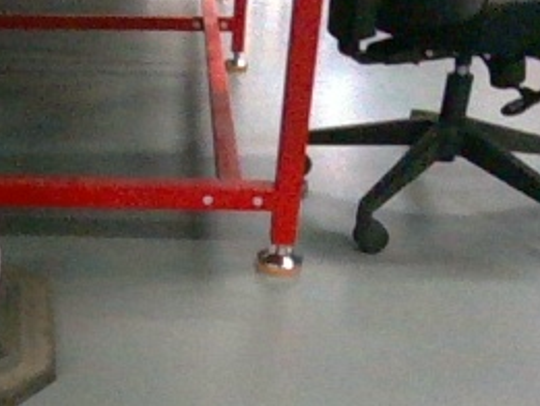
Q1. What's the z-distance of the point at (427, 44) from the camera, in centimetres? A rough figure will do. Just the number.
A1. 152

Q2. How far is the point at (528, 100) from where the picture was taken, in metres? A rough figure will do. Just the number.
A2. 1.53

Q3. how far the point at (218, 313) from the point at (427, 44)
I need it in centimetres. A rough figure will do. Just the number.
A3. 60

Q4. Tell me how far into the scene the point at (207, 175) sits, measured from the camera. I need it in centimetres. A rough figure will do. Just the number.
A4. 185

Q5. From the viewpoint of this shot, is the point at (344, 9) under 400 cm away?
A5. yes

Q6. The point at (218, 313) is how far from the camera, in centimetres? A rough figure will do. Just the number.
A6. 129

